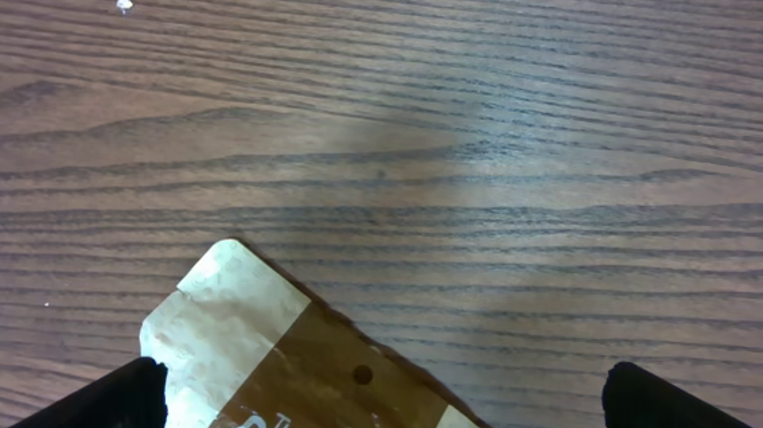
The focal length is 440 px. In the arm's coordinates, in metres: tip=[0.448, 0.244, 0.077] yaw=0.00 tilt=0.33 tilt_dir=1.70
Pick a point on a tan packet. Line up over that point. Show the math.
Tan packet: at (289, 397)
Where the gripper would land: (405, 289)
Gap right in the image ≈ -0.041 m
Gap up in the image ≈ -0.035 m
Image right, in the arm's axes = (cos(yaw), sin(yaw)) = (cos(0.00), sin(0.00)) = (1.000, 0.000)
Image up, in the arm's axes = (-sin(yaw), cos(yaw)) = (0.000, 1.000)
Move = gap right × image right + gap up × image up = -0.041 × (1.000, 0.000) + (-0.035) × (0.000, 1.000) = (-0.041, -0.035) m
Target = tip + move = (0.448, 0.244) + (-0.041, -0.035) = (0.407, 0.209) m
Length of the move = √((-0.041)² + (-0.035)²) = 0.054 m
Lined up already (within 0.02 m)? 0.054 ≥ 0.02, so no
